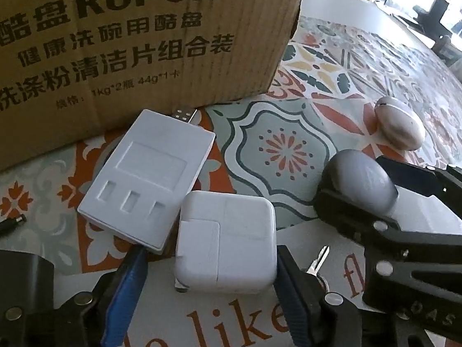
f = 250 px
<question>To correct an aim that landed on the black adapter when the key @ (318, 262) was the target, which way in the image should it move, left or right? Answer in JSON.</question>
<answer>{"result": "right"}</answer>
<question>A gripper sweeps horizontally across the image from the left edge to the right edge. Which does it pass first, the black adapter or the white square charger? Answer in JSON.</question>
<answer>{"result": "the black adapter"}</answer>
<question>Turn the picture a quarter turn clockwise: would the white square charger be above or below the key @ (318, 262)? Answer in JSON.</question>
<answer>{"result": "above"}</answer>
